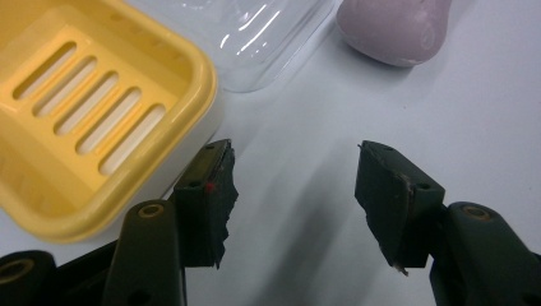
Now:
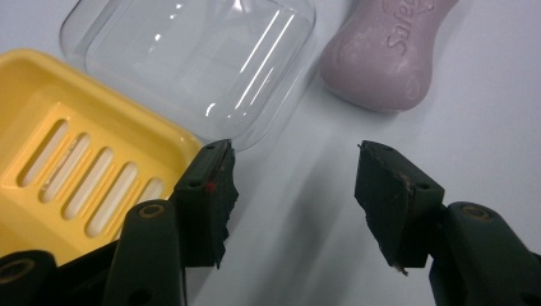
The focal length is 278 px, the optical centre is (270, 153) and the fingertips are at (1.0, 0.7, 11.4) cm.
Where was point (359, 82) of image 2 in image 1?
[376, 25]
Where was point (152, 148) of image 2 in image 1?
[160, 74]
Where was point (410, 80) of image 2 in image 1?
[426, 28]
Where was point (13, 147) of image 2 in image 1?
[15, 60]
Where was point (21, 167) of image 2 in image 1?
[19, 81]
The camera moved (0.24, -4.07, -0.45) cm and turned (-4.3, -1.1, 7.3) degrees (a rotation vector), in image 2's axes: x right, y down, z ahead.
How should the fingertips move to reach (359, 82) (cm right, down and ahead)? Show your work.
Match in image 1: (376, 25)
Lens distortion: small
Without the rotation = (376, 25) rotated by (4.3, 1.1, -7.3) degrees = (367, -16)
Shift in y = -16 - 82 = -98 px
Pixels from centre = -16 - 153 = -169 px
Depth = (focal length * move down - pixels from centre * move ahead) / shift = (278 * (-4.07) - (-169) * (-0.45)) / (-98) = (-1131.46 - 76.05) / (-98) = -1207.51 / (-98) = 12.3 cm
Right of the camera = (x - centre x) * depth / focal length = (359 - 270) * 12.3 / 278 = 3.9 cm
Down from the camera = (y - centre y) * depth / focal length = (82 - 153) * 12.3 / 278 = -3.1 cm
From the fingertips = (right, down, depth) - fingertips = (3.9, -3.1, 12.3) - (1.0, 0.7, 11.4) = (2.9, -3.8, 0.9) cm
Would the fingertips close on that exact spot? no
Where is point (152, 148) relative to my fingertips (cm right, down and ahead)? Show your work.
Match in image 1: (160, 74)
Lens distortion: small
Without the rotation = (160, 74) rotated by (4.3, 1.1, -7.3) degrees = (153, 66)
Shift in y = 66 - 148 = -82 px
Pixels from centre = 66 - 153 = -87 px
Depth = (focal length * move down - pixels from centre * move ahead) / shift = (278 * (-4.07) - (-87) * (-0.45)) / (-82) = (-1131.46 - 39.15) / (-82) = -1170.61 / (-82) = 14.3 cm
Right of the camera = (x - centre x) * depth / focal length = (152 - 270) * 14.3 / 278 = -6.1 cm
Down from the camera = (y - centre y) * depth / focal length = (148 - 153) * 14.3 / 278 = -0.3 cm
From the fingertips = (right, down, depth) - fingertips = (-6.1, -0.3, 14.3) - (1.0, 0.7, 11.4) = (-7.1, -1.0, 2.9) cm
Would the fingertips close on that exact spot? no
